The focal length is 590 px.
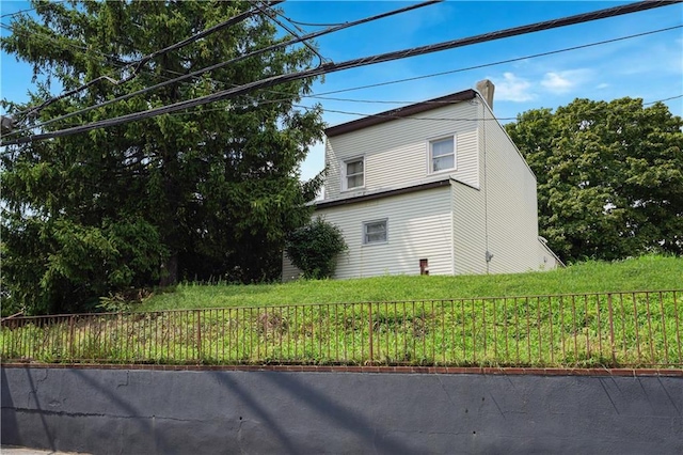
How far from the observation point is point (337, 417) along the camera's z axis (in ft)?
22.9

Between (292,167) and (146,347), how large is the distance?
745 centimetres

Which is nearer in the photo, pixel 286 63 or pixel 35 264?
pixel 35 264

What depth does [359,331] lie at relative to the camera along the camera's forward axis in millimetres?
8227

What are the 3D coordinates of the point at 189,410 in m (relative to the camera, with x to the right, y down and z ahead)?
(-2.00, 2.41, 7.84)

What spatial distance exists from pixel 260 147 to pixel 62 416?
25.3 feet

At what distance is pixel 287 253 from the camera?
55.4 ft

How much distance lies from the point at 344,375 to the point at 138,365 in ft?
10.5

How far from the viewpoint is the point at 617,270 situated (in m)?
10.9

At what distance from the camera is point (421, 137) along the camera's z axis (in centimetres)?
1827

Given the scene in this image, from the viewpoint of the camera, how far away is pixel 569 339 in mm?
6785

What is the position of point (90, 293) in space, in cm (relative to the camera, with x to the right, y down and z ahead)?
(-565, 148, 1338)

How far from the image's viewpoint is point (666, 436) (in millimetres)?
5645

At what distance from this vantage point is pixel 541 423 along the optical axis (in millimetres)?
6094

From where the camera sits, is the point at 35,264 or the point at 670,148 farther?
the point at 670,148

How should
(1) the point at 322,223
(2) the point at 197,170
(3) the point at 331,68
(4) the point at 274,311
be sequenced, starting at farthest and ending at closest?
(1) the point at 322,223, (2) the point at 197,170, (4) the point at 274,311, (3) the point at 331,68

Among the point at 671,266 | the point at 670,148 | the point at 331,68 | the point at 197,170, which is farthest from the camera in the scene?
the point at 670,148

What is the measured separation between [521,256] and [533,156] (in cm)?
1230

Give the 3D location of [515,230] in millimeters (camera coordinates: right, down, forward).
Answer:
(5852, 89, 19953)

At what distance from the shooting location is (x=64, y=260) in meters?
11.9

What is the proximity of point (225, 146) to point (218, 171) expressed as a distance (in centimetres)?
112

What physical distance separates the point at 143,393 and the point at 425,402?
13.2 ft
